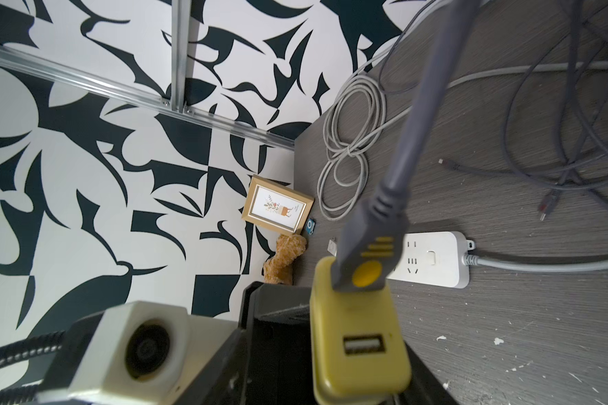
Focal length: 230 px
Is the pixel column number of the power strip lower than that of the image's centre column?
Answer: no
Imagine wiping the image blank with a sideways stroke beginning at the left border. Does the power strip vanish ahead of the centre point?
Answer: no
